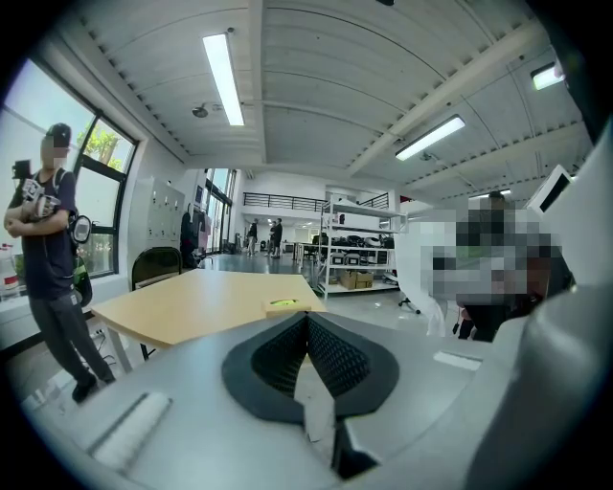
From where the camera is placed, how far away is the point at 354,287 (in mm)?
2608

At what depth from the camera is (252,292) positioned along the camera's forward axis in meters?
0.763

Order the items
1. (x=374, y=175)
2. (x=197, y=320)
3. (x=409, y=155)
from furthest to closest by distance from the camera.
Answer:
1. (x=374, y=175)
2. (x=409, y=155)
3. (x=197, y=320)

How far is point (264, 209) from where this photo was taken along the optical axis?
505.2 centimetres

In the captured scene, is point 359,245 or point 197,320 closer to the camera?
point 197,320

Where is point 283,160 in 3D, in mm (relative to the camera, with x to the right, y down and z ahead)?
(-477, -1751, 2764)

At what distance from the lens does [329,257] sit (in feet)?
8.188

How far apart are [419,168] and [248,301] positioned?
384.3cm

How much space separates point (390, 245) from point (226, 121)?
3.752 metres

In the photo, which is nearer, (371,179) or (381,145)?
(381,145)

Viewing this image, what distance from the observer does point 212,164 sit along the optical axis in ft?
8.112

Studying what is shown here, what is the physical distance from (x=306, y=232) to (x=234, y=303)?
4998 mm

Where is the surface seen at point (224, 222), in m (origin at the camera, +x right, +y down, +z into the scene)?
(-2.915, -0.750, 4.702)

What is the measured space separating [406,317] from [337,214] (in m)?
2.107

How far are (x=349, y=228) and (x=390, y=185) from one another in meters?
2.011

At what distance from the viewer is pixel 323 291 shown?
2.687 m

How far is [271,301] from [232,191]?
542.7cm

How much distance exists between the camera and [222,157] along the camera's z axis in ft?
8.145

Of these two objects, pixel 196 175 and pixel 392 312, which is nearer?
pixel 392 312

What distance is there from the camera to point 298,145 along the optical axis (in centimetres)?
233.5

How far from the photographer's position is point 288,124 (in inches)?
70.85

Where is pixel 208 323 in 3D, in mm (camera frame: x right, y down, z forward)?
(-334, 274, 397)

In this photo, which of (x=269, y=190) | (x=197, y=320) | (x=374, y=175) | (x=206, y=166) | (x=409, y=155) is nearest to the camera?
(x=197, y=320)
